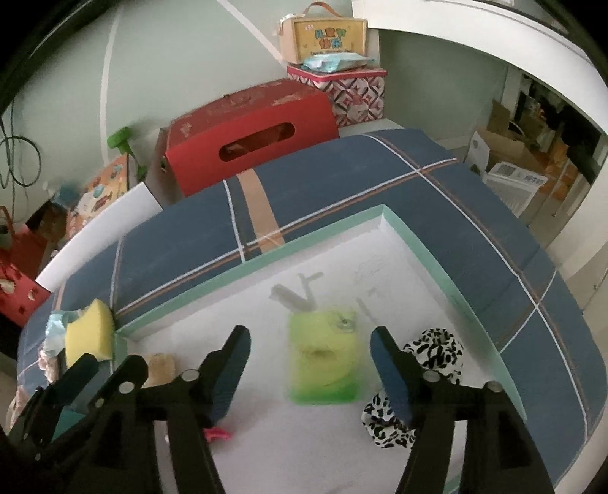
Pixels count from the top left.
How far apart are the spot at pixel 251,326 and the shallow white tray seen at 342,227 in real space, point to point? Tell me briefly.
Approximately 11.5 cm.
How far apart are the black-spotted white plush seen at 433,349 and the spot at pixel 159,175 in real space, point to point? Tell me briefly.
Approximately 49.1 cm.
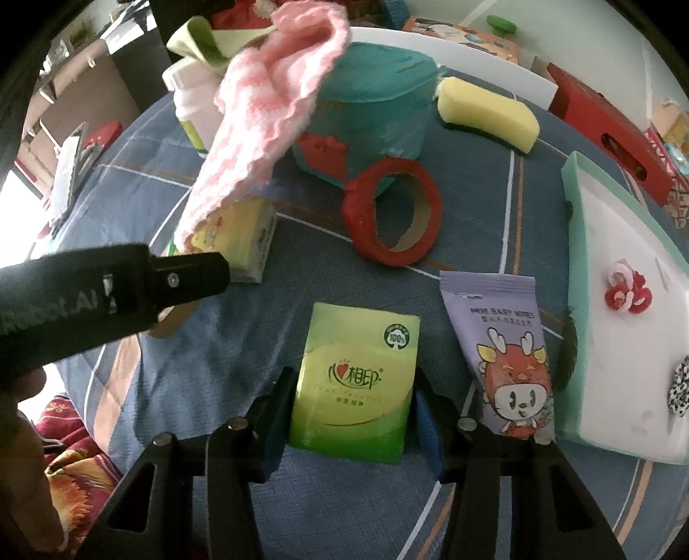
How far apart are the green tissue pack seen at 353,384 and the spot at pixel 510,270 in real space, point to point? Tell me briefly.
Approximately 11.4 cm.
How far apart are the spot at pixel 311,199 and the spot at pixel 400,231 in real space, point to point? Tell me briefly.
Approximately 6.0 cm.
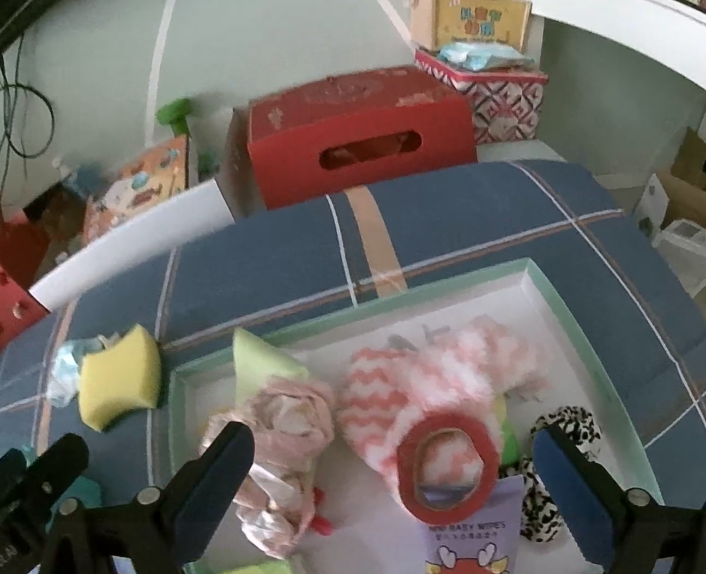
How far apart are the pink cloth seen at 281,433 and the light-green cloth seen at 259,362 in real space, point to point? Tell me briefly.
Approximately 6.4 cm.
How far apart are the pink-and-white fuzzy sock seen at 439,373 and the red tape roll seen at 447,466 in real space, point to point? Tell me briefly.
Approximately 5.0 cm.
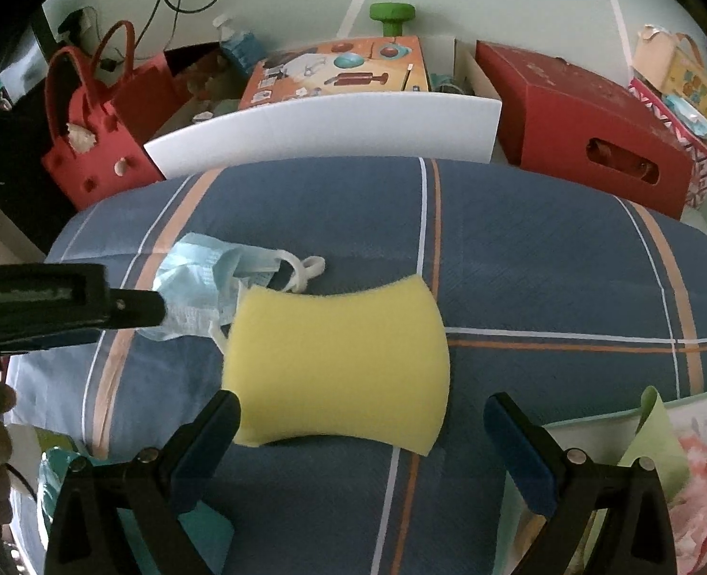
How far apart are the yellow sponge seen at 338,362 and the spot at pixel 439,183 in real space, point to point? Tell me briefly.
Approximately 15.4 cm.
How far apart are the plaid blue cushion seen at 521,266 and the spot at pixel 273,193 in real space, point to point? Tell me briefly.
Approximately 18.5 cm.
